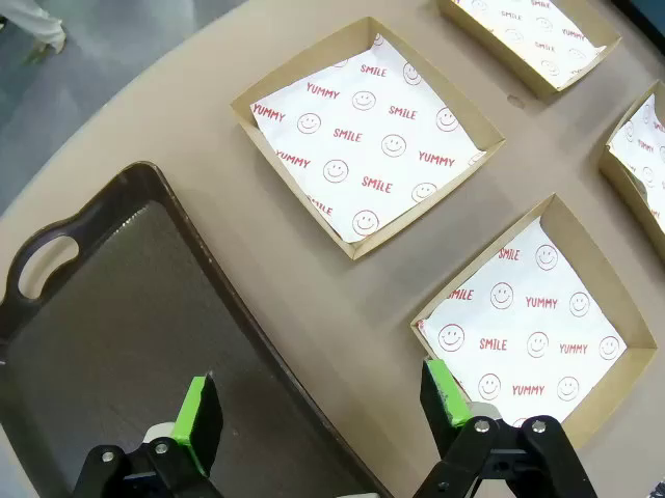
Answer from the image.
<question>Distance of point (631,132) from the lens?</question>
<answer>about 24.2 centimetres</answer>
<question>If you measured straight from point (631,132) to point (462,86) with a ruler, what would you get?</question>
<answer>about 16.5 centimetres</answer>
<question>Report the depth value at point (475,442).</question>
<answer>about 8.4 centimetres</answer>
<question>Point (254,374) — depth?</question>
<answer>about 24.1 centimetres</answer>
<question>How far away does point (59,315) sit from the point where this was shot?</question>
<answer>about 26.6 centimetres</answer>
